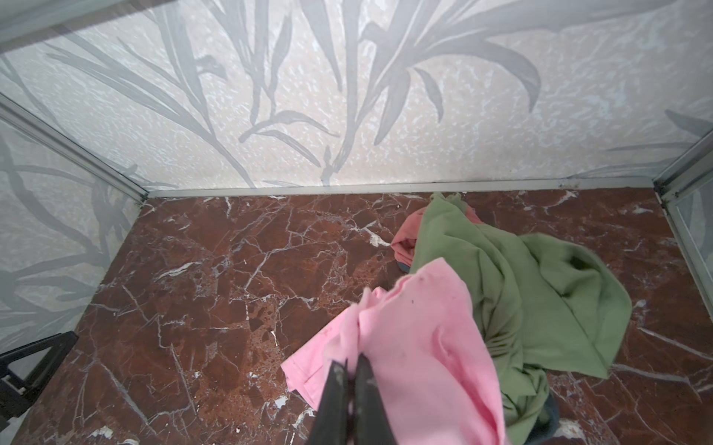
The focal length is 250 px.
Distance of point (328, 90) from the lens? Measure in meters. Approx. 0.39 meters
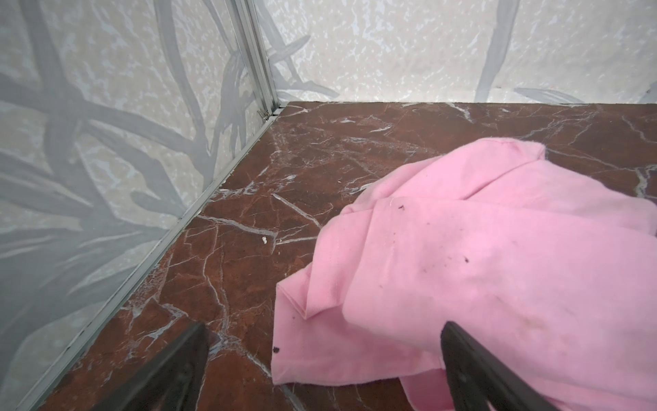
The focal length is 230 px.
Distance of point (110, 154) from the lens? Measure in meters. Approx. 0.25 meters
